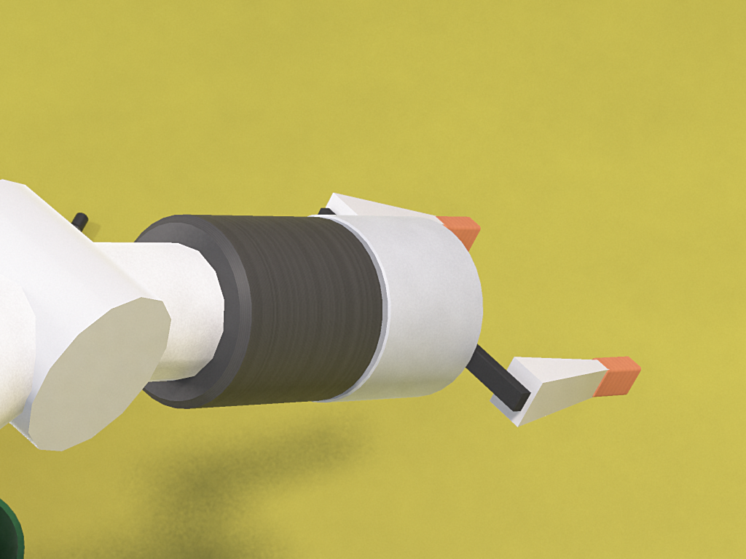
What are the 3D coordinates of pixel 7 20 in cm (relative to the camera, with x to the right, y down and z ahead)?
(-21.3, -15.2, 152.7)

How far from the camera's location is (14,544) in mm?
1227

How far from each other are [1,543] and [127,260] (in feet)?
1.188

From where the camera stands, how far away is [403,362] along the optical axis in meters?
1.012

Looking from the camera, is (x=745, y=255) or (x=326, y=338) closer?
(x=326, y=338)

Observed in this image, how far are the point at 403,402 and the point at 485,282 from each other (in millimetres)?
91

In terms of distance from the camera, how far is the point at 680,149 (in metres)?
1.483

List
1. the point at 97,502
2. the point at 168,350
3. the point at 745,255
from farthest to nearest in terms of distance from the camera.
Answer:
the point at 745,255 → the point at 97,502 → the point at 168,350

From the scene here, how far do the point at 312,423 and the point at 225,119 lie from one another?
0.693 ft

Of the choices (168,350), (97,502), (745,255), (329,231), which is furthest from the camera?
(745,255)

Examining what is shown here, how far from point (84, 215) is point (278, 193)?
0.357 feet

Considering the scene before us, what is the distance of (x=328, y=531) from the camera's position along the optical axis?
4.360 feet

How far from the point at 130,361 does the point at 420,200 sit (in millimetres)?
568

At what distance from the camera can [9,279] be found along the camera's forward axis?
87.8cm

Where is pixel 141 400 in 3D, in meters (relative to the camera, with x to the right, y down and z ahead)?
(-0.121, 0.064, 1.373)

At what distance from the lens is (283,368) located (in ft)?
3.157

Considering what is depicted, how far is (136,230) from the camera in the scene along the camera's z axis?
1.439m

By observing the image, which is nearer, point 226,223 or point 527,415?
point 226,223

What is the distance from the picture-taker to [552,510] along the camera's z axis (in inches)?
52.75

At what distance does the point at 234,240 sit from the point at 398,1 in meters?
0.616

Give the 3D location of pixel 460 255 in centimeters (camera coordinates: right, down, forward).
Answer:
(3.5, -0.9, 103.9)

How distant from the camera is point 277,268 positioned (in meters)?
0.955

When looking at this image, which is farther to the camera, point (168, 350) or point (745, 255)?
point (745, 255)
